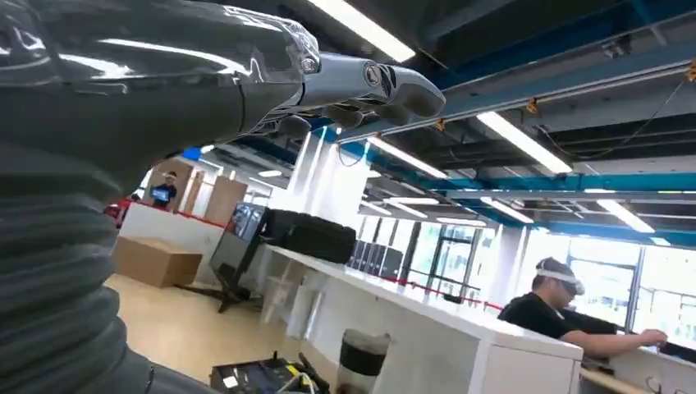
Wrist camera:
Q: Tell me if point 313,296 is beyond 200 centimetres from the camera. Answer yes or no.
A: No.
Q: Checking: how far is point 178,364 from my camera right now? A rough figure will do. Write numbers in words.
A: Sixty-seven centimetres.
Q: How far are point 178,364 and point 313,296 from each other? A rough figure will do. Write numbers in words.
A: Forty-eight centimetres.
